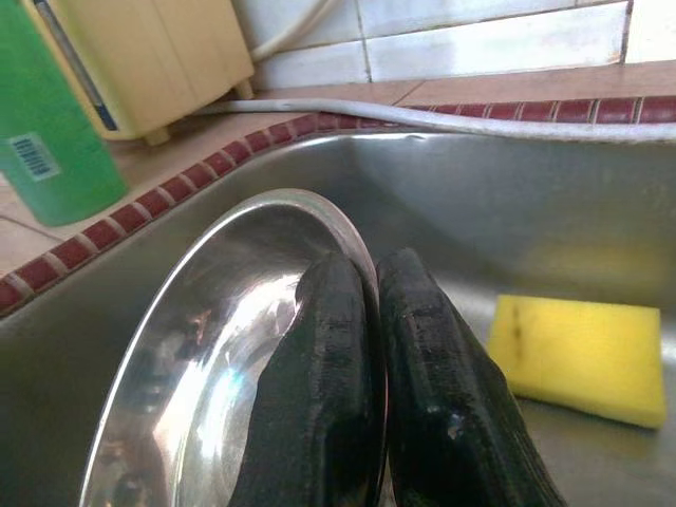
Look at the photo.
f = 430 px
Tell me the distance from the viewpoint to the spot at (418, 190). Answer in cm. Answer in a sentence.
Looking through the camera, the spot at (418, 190) is about 29 centimetres away.
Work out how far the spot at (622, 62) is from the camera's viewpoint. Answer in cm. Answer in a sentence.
The distance from the camera to the spot at (622, 62) is 26 centimetres.
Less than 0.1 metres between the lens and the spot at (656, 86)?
No
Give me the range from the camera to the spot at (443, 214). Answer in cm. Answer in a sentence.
In camera coordinates, the spot at (443, 214) has a depth of 29 centimetres.
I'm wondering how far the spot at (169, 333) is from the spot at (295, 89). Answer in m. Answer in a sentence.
As the crow flies, the spot at (295, 89) to the spot at (169, 333) is 0.28 metres.
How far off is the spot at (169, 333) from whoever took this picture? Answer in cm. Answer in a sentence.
Along the camera's viewing axis, the spot at (169, 333) is 19 centimetres out.
